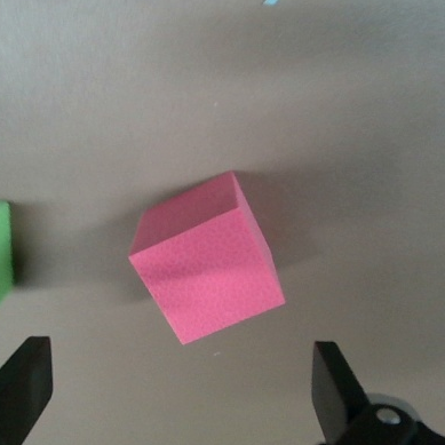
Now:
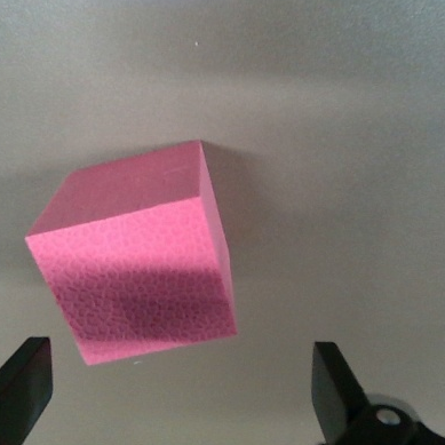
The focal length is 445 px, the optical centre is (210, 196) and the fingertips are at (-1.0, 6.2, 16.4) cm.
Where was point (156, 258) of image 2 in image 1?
[218, 256]
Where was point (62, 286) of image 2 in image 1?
[157, 287]
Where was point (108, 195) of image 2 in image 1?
[176, 219]
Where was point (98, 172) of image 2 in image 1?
[164, 206]
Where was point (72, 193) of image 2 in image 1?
[151, 223]
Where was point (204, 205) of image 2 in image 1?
[243, 213]
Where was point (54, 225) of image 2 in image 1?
[145, 245]
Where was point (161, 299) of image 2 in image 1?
[226, 284]
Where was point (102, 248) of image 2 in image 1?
[180, 255]
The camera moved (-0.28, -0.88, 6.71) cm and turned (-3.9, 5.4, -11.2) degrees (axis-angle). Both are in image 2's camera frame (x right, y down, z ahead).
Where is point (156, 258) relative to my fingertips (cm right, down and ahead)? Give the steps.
Match in image 1: (218, 256)
Lens distortion: small
Without the rotation = (218, 256) rotated by (3.9, -5.4, 11.2) degrees = (167, 222)
Disparity in y = 222 - 258 = -36 px
Pixels from centre = 222 - 196 = 26 px
Depth = (focal length × move down - pixels from centre × move ahead) / disparity = (445 × (-0.88) - 26 × 6.71) / (-36) = (-391.6 - 174.46) / (-36) = -566.06 / (-36) = 15.7 cm
Right of the camera = (x - centre x) × depth / focal length = (156 - 210) × 15.7 / 445 = -1.9 cm
Down from the camera = (y - centre y) × depth / focal length = (258 - 196) × 15.7 / 445 = 2.2 cm
From the fingertips = (right, down, depth) - fingertips = (-1.9, 2.2, 15.7) - (-1.0, 6.2, 16.4) = (-0.9, -4.0, -0.7) cm
Between the fingers? no
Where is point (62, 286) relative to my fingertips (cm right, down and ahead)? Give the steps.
Match in image 1: (157, 287)
Lens distortion: small
Without the rotation = (157, 287) rotated by (3.9, -5.4, 11.2) degrees = (101, 241)
Disparity in y = 241 - 286 = -45 px
Pixels from centre = 241 - 196 = 45 px
Depth = (focal length × move down - pixels from centre × move ahead) / disparity = (445 × (-0.88) - 45 × 6.71) / (-45) = (-391.6 - 301.95) / (-45) = -693.55 / (-45) = 15.4 cm
Right of the camera = (x - centre x) × depth / focal length = (62 - 210) × 15.4 / 445 = -5.1 cm
Down from the camera = (y - centre y) × depth / focal length = (286 - 196) × 15.4 / 445 = 3.1 cm
From the fingertips = (right, down, depth) - fingertips = (-5.1, 3.1, 15.4) - (-1.0, 6.2, 16.4) = (-4.1, -3.1, -1.0) cm
Between the fingers? no
